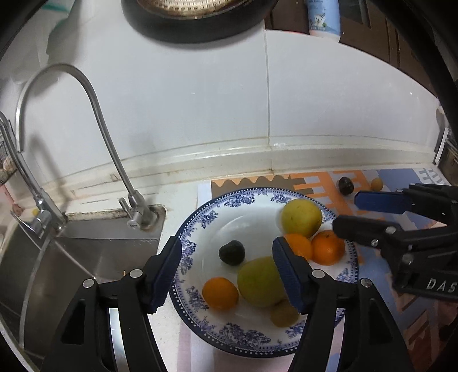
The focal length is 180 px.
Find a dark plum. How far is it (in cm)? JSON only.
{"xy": [231, 252], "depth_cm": 17.3}
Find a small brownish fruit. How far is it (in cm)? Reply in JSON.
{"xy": [283, 313], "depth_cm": 11.9}
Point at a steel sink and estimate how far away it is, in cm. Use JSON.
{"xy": [86, 257], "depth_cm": 22.1}
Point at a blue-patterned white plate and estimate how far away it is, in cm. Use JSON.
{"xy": [229, 220], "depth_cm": 22.7}
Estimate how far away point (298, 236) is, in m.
0.162
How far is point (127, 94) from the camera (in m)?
0.213
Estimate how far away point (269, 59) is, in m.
0.196
